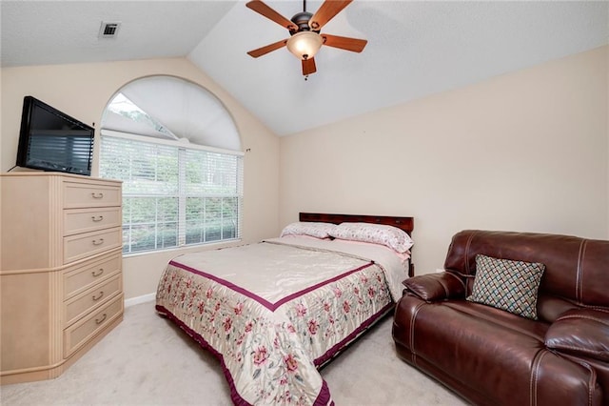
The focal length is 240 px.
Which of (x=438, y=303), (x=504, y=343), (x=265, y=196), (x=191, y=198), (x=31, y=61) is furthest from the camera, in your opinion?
(x=265, y=196)

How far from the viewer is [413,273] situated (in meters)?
3.00

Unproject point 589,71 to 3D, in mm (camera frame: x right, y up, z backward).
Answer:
(2355, 1081, -2016)

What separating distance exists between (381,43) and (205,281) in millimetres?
2756

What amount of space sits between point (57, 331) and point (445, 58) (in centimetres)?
398

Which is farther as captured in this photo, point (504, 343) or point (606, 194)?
point (606, 194)

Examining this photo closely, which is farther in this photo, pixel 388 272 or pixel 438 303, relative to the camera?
pixel 388 272

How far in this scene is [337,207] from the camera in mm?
3842

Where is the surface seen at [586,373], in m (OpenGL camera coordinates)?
(1.25, -0.75, -1.08)

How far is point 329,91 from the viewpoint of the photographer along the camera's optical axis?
325cm

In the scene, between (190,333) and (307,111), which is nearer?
(190,333)

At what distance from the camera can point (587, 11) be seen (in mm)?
1817

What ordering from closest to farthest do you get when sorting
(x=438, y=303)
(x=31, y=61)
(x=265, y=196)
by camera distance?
(x=438, y=303), (x=31, y=61), (x=265, y=196)

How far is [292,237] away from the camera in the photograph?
3.51 m

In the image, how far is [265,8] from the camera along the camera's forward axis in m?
1.60

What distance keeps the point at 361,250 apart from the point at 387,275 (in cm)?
39

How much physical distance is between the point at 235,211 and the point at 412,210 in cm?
271

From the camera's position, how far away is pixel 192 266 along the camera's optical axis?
221cm

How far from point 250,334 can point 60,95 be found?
2.99 metres

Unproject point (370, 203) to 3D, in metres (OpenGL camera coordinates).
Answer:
(0.93, -0.01, -3.44)

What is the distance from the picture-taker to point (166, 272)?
8.07 ft

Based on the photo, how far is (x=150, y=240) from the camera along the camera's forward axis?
10.4 feet

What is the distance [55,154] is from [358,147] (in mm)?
3282
